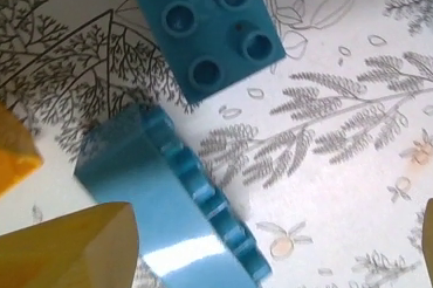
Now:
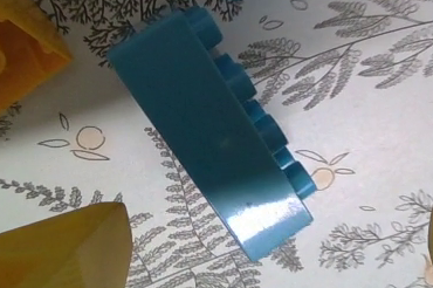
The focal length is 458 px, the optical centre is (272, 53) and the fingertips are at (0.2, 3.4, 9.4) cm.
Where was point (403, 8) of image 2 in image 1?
[352, 89]
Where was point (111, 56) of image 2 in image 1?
[78, 167]
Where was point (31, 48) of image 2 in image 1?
[4, 160]
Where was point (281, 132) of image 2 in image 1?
[238, 220]
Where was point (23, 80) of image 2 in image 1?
out of view
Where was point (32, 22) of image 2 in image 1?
[4, 140]
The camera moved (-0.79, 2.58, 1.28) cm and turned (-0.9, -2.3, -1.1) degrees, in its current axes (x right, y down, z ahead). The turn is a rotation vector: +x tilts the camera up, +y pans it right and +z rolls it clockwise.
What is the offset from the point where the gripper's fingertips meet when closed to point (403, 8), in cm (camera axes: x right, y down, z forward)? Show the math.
Same point in image 1: (352, 89)
Lens distortion: small
Without the rotation = (352, 89) rotated by (0.9, 2.3, 1.1) degrees = (370, 84)
Parallax in y = 84 − 8 = 76 px
Pixels from centre = 84 − 53 = 31 px
Depth = (focal length × move down − pixels from centre × move ahead) / parallax = (458 × 2.58 − 31 × 1.28) / 76 = (1181.64 − 39.68) / 76 = 1141.96 / 76 = 15.0 cm
Right of the camera = (x − centre x) × depth / focal length = (403 − 272) × 15.0 / 458 = 4.3 cm
Down from the camera = (y − centre y) × depth / focal length = (8 − 53) × 15.0 / 458 = -1.5 cm
Offset = (right, down, depth) − fingertips = (4.3, -1.5, 15.0) − (0.2, 3.4, 9.4) = (4.1, -4.9, 5.6) cm
Is that point where the fingertips would close? no
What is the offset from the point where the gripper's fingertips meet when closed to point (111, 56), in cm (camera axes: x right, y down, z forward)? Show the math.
Same point in image 1: (78, 167)
Lens distortion: small
Without the rotation = (78, 167) rotated by (0.9, 2.3, 1.1) degrees = (98, 154)
Parallax in y = 154 − 56 = 98 px
Pixels from centre = 154 − 53 = 101 px
Depth = (focal length × move down − pixels from centre × move ahead) / parallax = (458 × 2.58 − 101 × 1.28) / 98 = (1181.64 − 129.28) / 98 = 1052.36 / 98 = 10.7 cm
Right of the camera = (x − centre x) × depth / focal length = (111 − 272) × 10.7 / 458 = -3.8 cm
Down from the camera = (y − centre y) × depth / focal length = (56 − 53) × 10.7 / 458 = 0.1 cm
Offset = (right, down, depth) − fingertips = (-3.8, 0.1, 10.7) − (0.2, 3.4, 9.4) = (-4.0, -3.3, 1.3) cm
Is that point where the fingertips would close? no
